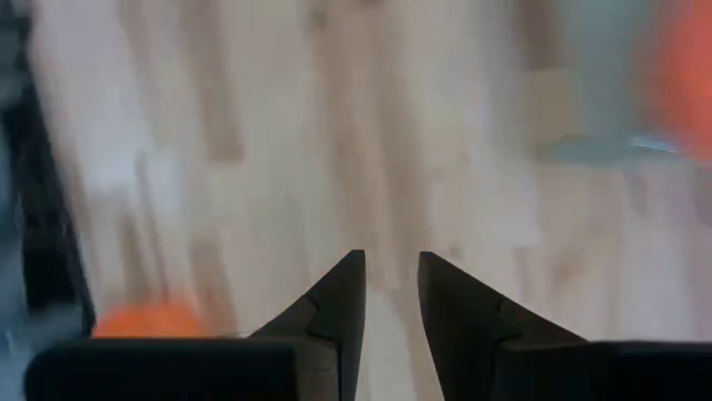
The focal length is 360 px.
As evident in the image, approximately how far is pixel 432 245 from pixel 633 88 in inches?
8.30

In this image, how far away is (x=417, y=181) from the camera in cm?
33.6

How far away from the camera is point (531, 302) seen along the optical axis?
1.074 ft

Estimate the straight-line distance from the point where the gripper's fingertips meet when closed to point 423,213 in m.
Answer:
0.23

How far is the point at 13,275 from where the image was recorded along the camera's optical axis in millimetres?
394

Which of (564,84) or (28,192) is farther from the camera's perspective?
(28,192)

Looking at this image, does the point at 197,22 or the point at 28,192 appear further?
the point at 28,192

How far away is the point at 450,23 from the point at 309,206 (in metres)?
0.21

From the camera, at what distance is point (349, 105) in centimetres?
34.1

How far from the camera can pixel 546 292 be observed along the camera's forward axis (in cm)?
32.3

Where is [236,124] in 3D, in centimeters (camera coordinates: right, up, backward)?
(-12.6, 8.0, -36.6)

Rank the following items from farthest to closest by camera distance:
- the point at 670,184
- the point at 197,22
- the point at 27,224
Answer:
the point at 27,224 > the point at 197,22 > the point at 670,184

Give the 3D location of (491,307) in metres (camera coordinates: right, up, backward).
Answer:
(0.025, -0.020, -0.070)

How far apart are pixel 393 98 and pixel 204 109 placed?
19.6cm

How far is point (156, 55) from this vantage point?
0.38 metres

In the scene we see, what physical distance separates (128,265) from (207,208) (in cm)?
12.7

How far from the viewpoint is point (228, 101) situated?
0.36 m

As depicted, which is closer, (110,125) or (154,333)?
(154,333)

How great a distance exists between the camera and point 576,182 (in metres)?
0.31

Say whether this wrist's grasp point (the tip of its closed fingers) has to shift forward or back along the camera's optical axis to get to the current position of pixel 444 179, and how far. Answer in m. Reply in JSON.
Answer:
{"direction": "forward", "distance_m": 0.222}

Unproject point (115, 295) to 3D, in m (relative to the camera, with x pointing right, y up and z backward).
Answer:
(-0.289, -0.109, -0.421)

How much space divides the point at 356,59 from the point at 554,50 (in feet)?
0.56

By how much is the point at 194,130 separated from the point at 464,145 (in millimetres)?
274

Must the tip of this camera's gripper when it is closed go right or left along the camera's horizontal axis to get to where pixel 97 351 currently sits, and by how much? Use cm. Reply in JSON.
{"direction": "left", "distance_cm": 3.6}

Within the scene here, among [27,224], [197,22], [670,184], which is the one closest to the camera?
[670,184]

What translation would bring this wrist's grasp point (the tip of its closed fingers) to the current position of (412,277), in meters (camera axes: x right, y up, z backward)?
(0.039, -0.053, -0.238)

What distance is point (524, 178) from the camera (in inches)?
12.47
